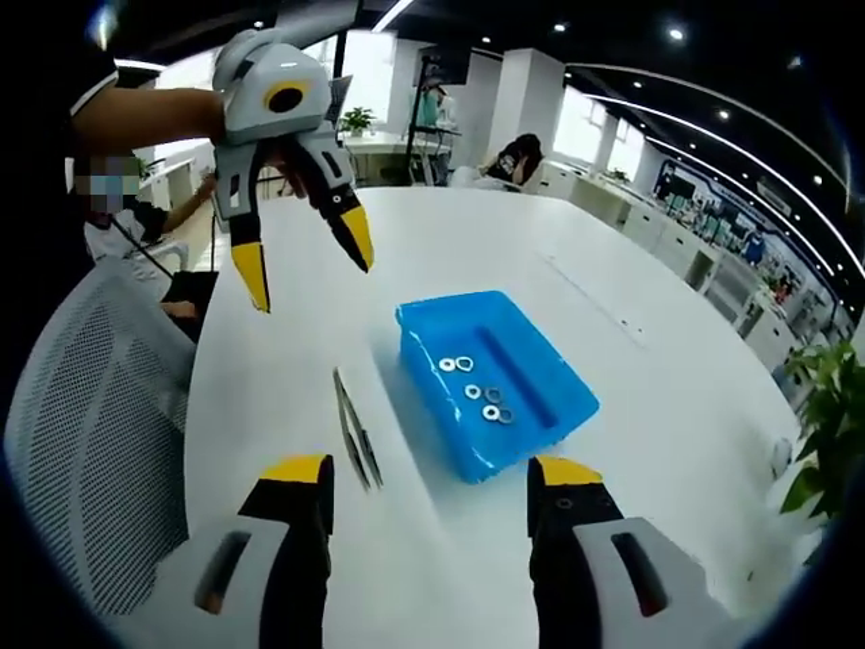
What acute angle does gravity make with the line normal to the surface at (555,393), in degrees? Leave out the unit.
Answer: 83
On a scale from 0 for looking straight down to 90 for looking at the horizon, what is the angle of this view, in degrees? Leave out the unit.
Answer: 49
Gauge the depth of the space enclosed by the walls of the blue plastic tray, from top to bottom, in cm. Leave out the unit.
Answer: 5
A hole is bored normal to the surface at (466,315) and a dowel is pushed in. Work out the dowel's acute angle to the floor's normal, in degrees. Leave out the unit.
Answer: 86
